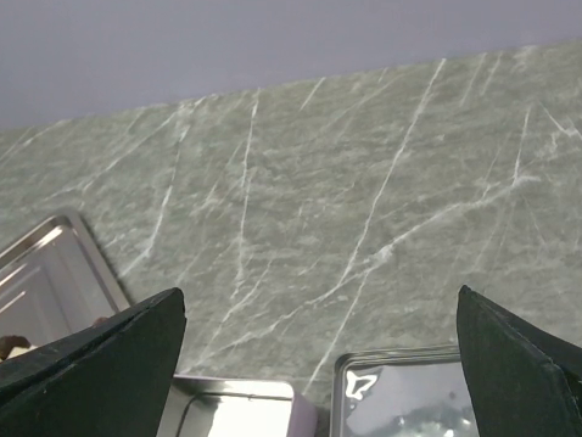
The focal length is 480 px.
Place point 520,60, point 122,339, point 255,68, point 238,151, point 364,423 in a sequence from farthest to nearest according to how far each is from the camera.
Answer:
point 255,68
point 238,151
point 520,60
point 364,423
point 122,339

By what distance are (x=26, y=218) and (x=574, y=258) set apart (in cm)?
64.7

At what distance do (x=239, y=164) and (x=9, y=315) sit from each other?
30.3 centimetres

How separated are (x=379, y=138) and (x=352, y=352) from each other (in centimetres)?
24.4

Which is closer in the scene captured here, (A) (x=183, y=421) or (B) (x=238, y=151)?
(A) (x=183, y=421)

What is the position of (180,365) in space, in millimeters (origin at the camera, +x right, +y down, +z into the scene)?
(-96, 129, 423)

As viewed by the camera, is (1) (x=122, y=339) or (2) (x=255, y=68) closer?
(1) (x=122, y=339)

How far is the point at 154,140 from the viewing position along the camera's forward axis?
0.665m

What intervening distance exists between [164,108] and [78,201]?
176mm

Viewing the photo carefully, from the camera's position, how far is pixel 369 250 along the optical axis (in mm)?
425

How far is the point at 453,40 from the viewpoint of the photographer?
538 millimetres

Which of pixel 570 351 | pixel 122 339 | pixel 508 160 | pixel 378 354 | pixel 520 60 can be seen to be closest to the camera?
pixel 570 351

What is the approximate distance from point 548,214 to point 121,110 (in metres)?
0.621

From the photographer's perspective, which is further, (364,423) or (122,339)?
(364,423)

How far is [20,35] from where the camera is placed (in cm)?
69.9

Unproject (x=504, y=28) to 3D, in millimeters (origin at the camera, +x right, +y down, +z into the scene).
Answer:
(234, -208, 511)

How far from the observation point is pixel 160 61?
671 mm

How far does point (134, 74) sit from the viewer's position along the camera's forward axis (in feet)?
2.296

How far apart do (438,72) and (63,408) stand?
0.540 meters

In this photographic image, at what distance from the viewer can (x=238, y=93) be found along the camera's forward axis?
2.175 feet

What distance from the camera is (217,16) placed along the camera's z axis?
1.959 feet

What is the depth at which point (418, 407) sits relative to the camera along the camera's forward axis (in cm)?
32.5

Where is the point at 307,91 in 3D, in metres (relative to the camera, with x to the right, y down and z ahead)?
(0.022, -0.158, 0.608)
